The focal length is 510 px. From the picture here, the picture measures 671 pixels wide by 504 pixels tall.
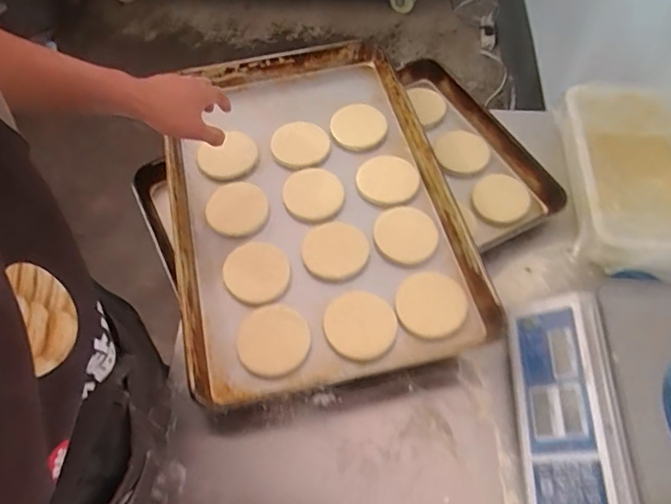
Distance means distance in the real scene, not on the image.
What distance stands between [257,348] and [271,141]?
0.379 meters

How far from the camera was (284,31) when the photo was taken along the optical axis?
236.8cm

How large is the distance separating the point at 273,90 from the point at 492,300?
1.849 ft

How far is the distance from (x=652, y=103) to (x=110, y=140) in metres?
1.887

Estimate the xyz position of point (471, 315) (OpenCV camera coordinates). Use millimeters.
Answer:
(186, 86, 699)

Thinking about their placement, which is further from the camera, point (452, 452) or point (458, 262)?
point (458, 262)

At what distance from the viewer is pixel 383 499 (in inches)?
25.01

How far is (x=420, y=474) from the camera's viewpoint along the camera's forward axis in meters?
0.642

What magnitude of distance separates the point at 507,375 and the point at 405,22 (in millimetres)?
2159

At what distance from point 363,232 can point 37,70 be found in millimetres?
457

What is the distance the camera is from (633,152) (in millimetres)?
884

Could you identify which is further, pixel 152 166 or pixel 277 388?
pixel 152 166

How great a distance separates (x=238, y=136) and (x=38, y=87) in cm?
33.8

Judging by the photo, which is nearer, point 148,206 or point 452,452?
point 452,452

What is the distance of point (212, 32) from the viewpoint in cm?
242.6

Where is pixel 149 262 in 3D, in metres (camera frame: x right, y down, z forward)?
(-0.660, 0.039, 1.811)

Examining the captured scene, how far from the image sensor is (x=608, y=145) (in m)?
0.907

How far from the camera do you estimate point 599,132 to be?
0.906m

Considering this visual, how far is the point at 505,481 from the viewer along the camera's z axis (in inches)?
24.93

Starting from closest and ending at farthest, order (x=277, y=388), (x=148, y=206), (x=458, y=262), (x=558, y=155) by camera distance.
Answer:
(x=277, y=388), (x=458, y=262), (x=148, y=206), (x=558, y=155)

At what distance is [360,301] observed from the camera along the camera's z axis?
69.4cm

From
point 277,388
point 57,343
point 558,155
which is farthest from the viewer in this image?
point 558,155

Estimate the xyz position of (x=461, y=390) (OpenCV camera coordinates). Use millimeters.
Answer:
(172, 190, 702)
